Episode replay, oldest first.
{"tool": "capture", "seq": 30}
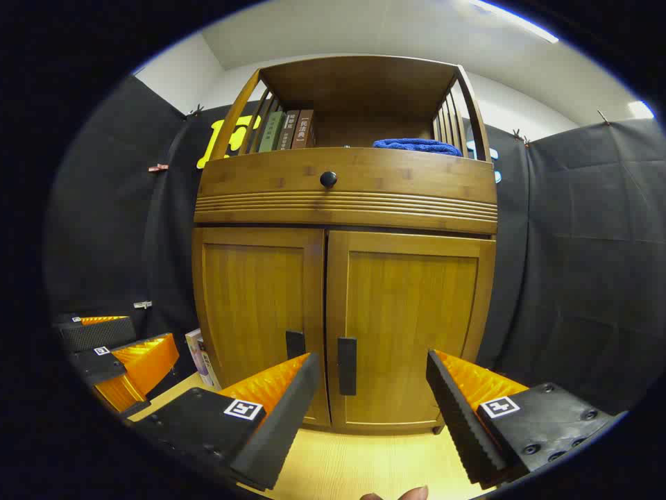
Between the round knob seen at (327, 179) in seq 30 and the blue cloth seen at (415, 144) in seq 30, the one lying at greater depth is the blue cloth.
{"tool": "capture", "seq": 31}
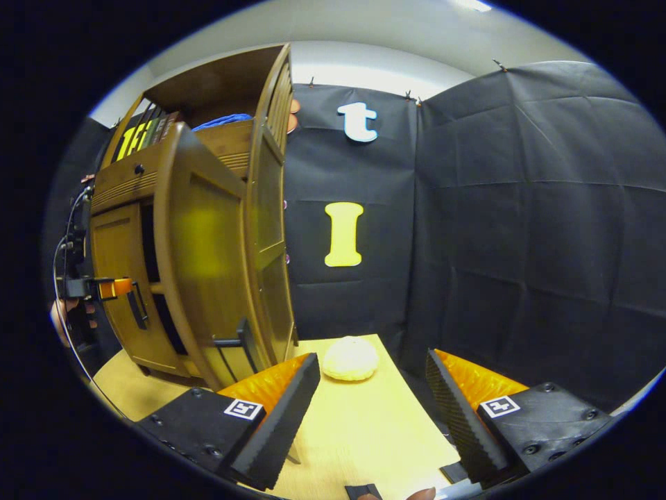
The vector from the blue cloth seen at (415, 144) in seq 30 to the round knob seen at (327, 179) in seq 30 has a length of 30.2 cm.
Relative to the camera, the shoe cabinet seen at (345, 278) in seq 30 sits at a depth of 35.2 cm.
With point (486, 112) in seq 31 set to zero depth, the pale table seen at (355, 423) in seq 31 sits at -17.6 cm.
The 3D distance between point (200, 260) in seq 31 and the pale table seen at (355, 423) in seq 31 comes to 55.1 cm.
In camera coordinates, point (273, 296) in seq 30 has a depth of 37.7 cm.
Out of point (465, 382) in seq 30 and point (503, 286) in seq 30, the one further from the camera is point (503, 286) in seq 30.
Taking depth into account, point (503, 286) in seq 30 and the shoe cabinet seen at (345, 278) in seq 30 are 104.7 cm apart.
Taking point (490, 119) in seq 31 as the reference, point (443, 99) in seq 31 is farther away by 24.1 cm.
